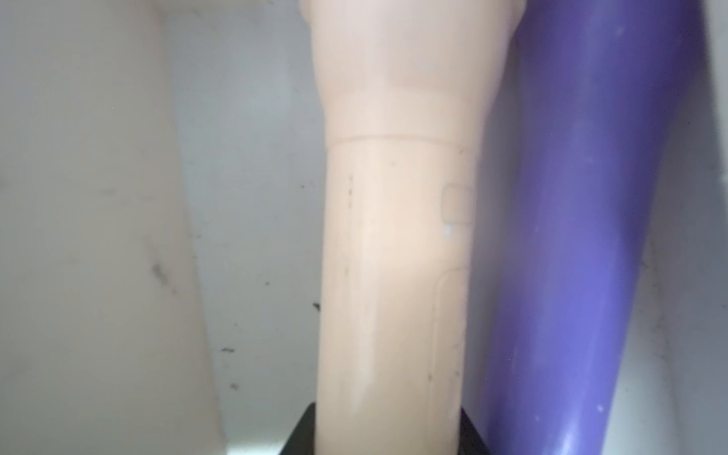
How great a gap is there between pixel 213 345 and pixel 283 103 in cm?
8.4

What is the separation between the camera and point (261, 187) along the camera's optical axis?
4.77 inches

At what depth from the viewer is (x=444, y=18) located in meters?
0.062

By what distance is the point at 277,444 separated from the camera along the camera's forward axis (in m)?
0.122

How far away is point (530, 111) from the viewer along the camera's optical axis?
0.089 meters

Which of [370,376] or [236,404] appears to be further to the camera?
[236,404]

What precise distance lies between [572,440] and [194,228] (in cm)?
13.0

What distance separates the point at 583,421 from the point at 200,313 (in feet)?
0.400

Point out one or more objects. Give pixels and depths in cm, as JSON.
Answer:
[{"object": "purple microphone", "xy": [583, 251], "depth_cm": 7.8}]

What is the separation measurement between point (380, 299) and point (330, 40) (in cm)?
4.9

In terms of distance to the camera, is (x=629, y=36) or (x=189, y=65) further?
(x=189, y=65)

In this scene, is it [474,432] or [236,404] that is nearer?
[474,432]

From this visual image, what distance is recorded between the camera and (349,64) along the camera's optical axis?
0.065 meters

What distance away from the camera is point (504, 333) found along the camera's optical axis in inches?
3.52

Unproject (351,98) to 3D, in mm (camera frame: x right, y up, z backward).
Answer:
(-2, 24, -66)

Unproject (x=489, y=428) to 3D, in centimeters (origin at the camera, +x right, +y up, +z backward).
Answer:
(3.5, -5.3, -8.9)

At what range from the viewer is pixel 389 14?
6.2 cm

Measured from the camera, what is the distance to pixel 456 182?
0.065 meters
